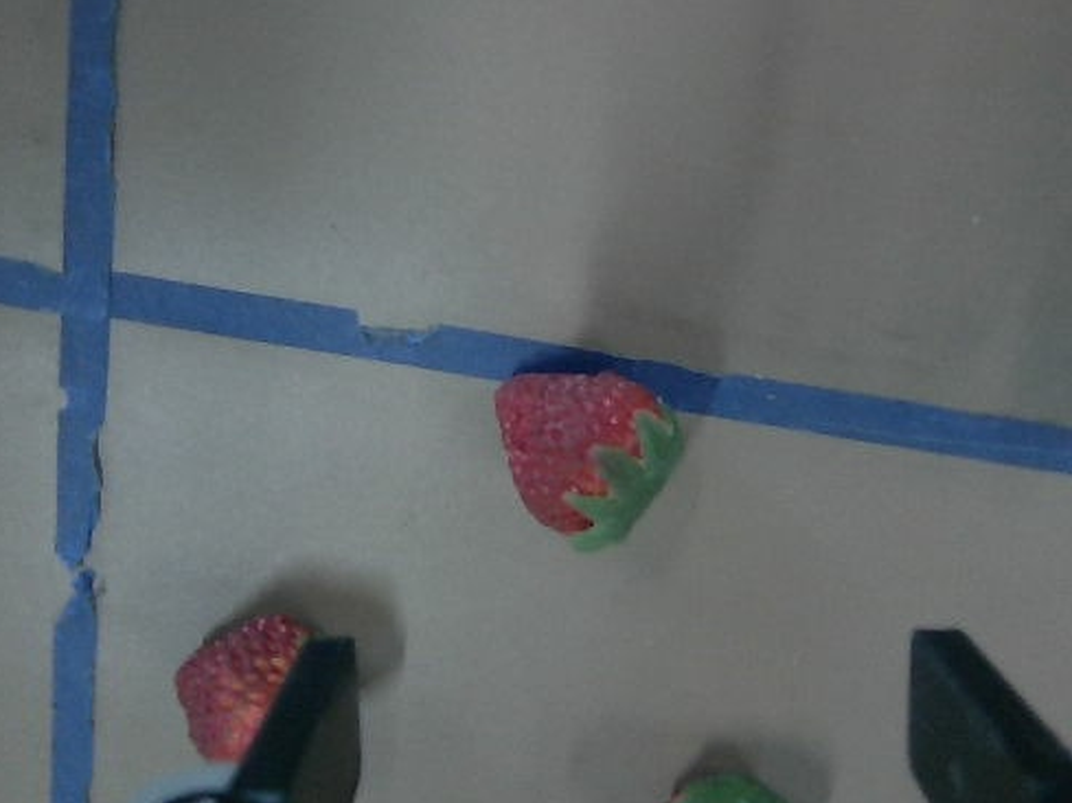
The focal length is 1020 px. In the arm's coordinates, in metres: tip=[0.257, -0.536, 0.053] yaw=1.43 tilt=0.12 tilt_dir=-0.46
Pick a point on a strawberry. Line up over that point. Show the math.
Strawberry: at (595, 442)
Going straight down, the gripper lands at: (622, 526)
Offset right in the picture ≈ -0.005 m
Offset up in the picture ≈ 0.030 m
Picture right, in the arm's axes = (cos(yaw), sin(yaw)) = (cos(1.43), sin(1.43)) = (0.140, 0.990)
Picture up, in the arm's axes = (-sin(yaw), cos(yaw)) = (-0.990, 0.140)
Move = offset right × picture right + offset up × picture up = -0.005 × (0.140, 0.990) + 0.030 × (-0.990, 0.140) = (-0.030, -0.001) m
Target = tip + move = (0.257, -0.536) + (-0.030, -0.001) = (0.227, -0.537) m
Distance to move = √((-0.030)² + (-0.001)²) = 0.030 m
Already lined up (within 0.02 m)? 0.030 ≥ 0.02, so no
